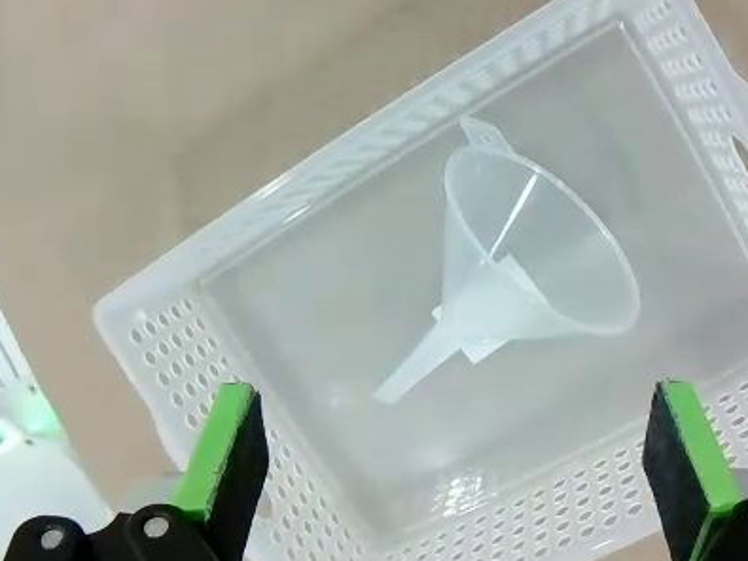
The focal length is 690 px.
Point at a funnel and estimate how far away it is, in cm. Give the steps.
Location: (534, 264)
Edges: (444, 265), (632, 325)
Span in pixels = √((632 - 444)² + (325 - 265)²) = 197 px
Physical span ≈ 9.9 cm
Depth = focal length × physical span / span in pixels = 690 × 9.9 / 197 = 34.7 cm
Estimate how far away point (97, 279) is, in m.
0.369
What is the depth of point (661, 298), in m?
0.328
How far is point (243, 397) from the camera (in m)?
0.136
